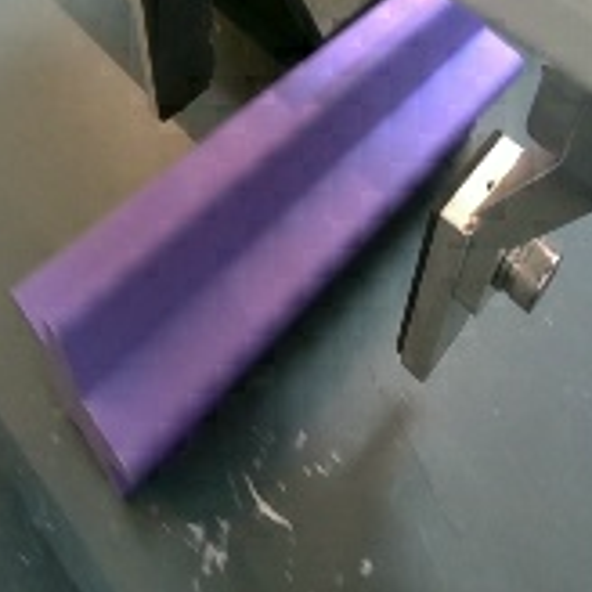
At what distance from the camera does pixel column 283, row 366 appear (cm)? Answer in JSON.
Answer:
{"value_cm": 15.0}
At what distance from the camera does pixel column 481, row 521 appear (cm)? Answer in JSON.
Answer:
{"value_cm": 13.9}
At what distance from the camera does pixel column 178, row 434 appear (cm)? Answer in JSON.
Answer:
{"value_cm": 11.3}
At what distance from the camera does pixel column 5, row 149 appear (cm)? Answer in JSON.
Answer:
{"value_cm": 17.1}
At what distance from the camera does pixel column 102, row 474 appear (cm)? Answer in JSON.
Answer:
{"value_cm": 13.1}
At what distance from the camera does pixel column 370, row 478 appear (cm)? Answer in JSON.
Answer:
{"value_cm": 14.0}
